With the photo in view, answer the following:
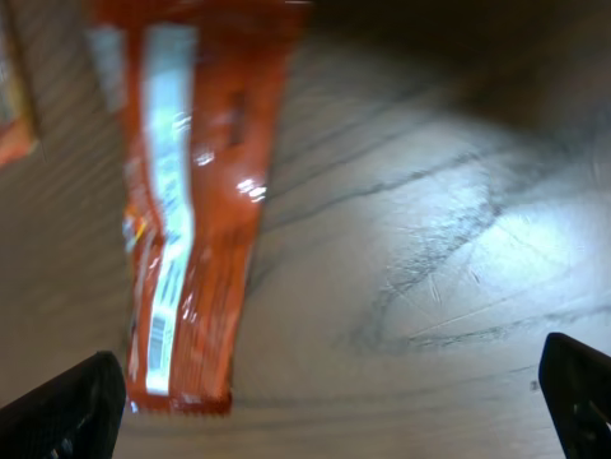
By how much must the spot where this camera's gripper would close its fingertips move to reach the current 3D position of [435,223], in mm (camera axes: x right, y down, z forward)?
(36, -36, 30)

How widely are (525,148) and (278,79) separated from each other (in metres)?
0.069

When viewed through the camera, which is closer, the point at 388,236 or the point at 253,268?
the point at 388,236

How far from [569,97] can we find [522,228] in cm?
3.8

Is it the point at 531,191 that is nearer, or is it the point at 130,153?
the point at 531,191

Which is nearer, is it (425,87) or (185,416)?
(425,87)

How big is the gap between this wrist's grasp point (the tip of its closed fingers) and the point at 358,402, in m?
0.093

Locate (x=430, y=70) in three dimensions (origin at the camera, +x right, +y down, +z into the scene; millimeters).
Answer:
(32, -40, 103)

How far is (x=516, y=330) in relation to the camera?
13.7 centimetres

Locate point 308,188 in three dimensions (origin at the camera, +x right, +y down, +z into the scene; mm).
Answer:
(1, -13, 130)

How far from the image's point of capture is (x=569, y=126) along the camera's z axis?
10.1 centimetres

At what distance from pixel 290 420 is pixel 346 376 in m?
0.046

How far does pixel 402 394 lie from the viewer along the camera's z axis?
16.7 cm

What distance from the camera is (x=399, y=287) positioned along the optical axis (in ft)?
0.460

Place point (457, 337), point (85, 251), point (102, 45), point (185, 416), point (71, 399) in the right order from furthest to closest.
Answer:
point (185, 416) > point (85, 251) > point (457, 337) > point (102, 45) > point (71, 399)

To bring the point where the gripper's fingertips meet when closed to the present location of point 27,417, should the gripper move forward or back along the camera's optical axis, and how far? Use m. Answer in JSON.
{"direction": "back", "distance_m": 0.030}

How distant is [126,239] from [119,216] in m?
0.010

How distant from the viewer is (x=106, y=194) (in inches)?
6.05

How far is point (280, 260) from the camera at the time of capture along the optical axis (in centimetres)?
14.8

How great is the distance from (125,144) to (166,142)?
1.6cm

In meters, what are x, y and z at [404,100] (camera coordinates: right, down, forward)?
(0.026, -0.034, 0.108)

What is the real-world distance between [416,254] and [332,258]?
0.028 meters

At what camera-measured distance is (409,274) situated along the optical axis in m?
0.136

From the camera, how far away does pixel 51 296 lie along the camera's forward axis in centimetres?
19.5

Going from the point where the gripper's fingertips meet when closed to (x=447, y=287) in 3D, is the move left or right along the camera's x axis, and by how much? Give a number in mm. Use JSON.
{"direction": "right", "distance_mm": 43}

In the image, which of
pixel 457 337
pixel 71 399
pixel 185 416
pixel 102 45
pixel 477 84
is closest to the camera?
pixel 71 399

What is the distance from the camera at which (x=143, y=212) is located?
153 millimetres
